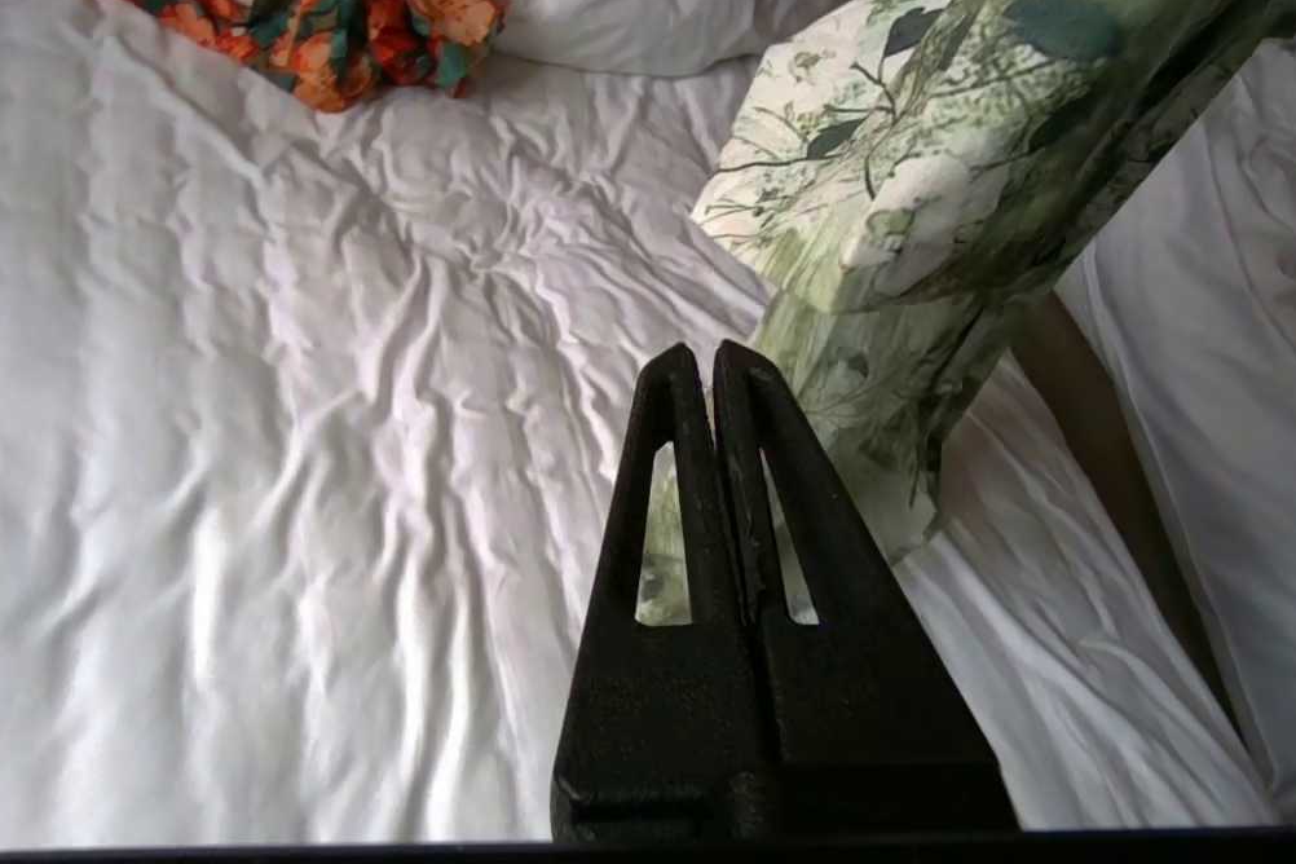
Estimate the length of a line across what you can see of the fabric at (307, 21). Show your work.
Real span ≈ 32.7 cm
Edges: (159, 21), (501, 21)
Apparent span = 501 - 159 = 342 px
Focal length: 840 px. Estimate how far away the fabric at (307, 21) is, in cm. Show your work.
Distance from the camera = focal length × real span / apparent span = 840 × 32.7 / 342 = 80.3 cm
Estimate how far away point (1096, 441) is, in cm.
140.8
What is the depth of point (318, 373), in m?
0.654
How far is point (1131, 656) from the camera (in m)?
0.753
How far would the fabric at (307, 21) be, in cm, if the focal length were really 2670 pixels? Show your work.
Distance from the camera = focal length × real span / apparent span = 2670 × 32.7 / 342 = 255.3 cm
